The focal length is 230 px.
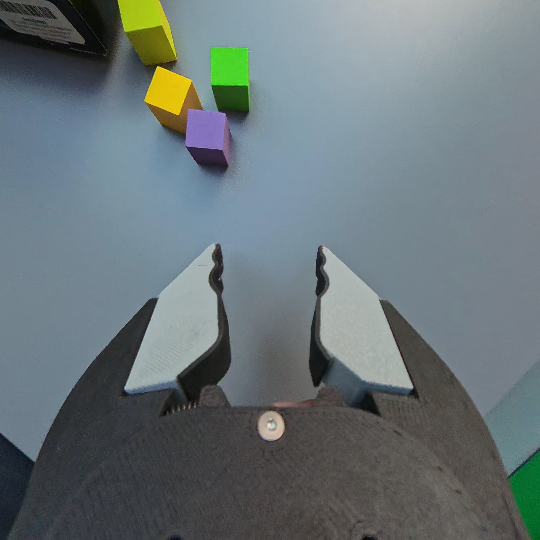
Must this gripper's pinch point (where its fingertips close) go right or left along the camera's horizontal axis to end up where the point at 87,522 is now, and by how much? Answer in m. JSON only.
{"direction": "left", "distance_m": 0.030}

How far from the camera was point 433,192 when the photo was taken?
0.182 m

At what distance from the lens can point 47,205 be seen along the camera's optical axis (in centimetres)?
17.5

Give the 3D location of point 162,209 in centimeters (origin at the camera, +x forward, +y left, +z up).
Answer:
(17.8, 8.4, 4.8)

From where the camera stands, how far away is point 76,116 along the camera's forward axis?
0.572ft

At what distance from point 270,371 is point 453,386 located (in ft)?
0.457

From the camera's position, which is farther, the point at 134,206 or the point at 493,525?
the point at 134,206

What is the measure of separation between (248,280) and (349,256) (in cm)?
8.3

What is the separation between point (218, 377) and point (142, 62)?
234 mm

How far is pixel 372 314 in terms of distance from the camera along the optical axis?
3.33 inches

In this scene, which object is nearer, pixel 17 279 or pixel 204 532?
pixel 204 532

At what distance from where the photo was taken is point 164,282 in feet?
0.587

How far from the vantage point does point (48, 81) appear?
0.173 m

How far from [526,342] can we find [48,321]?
383 millimetres

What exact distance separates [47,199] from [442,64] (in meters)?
0.328

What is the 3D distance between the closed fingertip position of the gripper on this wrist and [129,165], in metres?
0.130

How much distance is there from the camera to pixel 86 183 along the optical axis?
17.6cm

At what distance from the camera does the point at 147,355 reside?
0.226ft

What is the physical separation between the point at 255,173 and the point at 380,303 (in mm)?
138

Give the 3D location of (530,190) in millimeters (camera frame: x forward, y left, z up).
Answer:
(184, -211, 64)

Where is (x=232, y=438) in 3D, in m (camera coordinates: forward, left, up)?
(0.048, 0.008, -0.035)

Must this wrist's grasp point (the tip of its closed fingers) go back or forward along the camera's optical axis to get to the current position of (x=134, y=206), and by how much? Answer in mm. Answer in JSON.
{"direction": "forward", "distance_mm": 24}

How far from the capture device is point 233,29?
0.176 m

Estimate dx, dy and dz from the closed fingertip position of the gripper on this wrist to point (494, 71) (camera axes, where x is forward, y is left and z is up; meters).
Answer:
(0.028, -0.179, 0.145)
